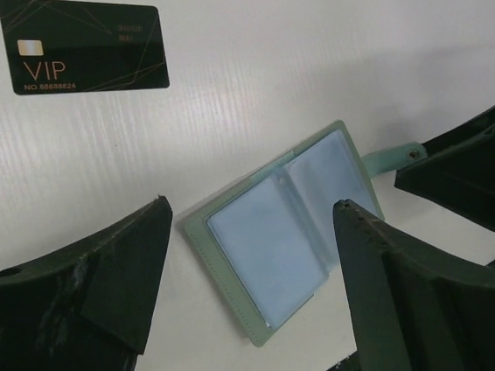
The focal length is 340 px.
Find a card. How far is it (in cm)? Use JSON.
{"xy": [67, 46], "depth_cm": 19.7}
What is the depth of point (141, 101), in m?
0.216
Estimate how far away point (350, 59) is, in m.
0.304
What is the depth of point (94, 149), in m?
0.201
